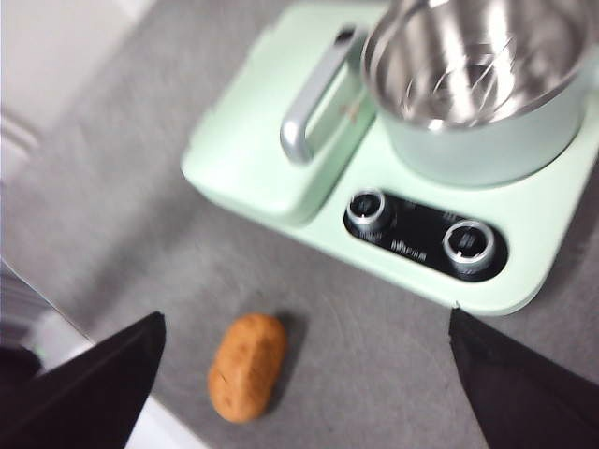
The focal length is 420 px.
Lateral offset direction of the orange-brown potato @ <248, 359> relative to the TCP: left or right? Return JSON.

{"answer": "left"}

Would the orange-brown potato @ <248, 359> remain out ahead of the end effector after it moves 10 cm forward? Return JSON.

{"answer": true}

